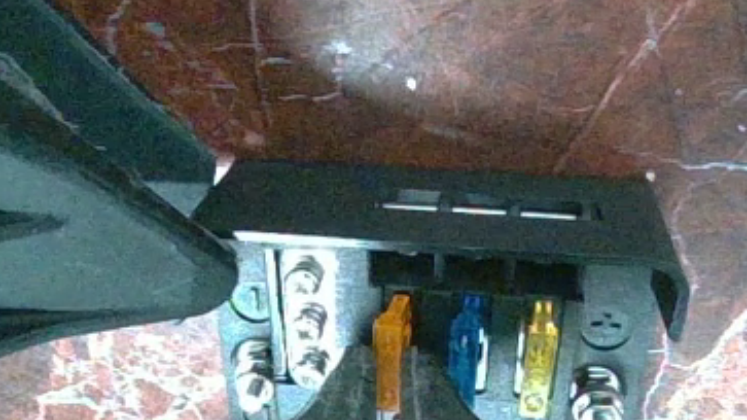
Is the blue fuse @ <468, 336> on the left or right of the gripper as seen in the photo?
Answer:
It's right for the blue fuse @ <468, 336>.
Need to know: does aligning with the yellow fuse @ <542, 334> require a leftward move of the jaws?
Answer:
No
